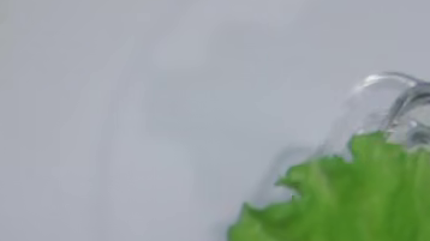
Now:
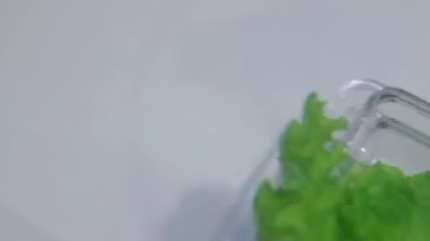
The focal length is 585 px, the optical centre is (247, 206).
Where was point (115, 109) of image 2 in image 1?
[67, 136]
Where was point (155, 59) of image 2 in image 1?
[116, 67]
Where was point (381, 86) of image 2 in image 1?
[414, 82]
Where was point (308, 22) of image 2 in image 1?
[311, 5]
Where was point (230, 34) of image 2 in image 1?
[210, 28]
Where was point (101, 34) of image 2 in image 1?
[49, 40]
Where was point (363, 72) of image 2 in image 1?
[388, 66]
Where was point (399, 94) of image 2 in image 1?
out of view
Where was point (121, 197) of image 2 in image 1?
out of view
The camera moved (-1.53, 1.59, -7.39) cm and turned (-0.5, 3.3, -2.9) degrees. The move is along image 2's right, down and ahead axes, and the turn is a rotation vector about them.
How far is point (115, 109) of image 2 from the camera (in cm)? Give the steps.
In image 1: (67, 136)
Lens distortion: small
With the camera's turn undone = (67, 136) rotated by (0.5, -3.3, 2.9) degrees = (33, 119)
Disparity in x = 33 - 115 = -82 px
Pixels from centre = 33 - 247 = -214 px
Depth = (focal length · move right - pixels from centre · move ahead) / disparity = (585 · (-1.53) - (-214) · (-7.39)) / (-82) = (-895.05 - 1581.46) / (-82) = -2476.51 / (-82) = 30.2 cm
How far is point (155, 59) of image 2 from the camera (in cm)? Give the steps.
In image 1: (116, 67)
Lens distortion: small
With the camera's turn undone = (116, 67) rotated by (0.5, -3.3, 2.9) degrees = (87, 52)
Disparity in x = 87 - 155 = -68 px
Pixels from centre = 87 - 247 = -160 px
Depth = (focal length · move right - pixels from centre · move ahead) / disparity = (585 · (-1.53) - (-160) · (-7.39)) / (-68) = (-895.05 - 1182.4) / (-68) = -2077.45 / (-68) = 30.6 cm
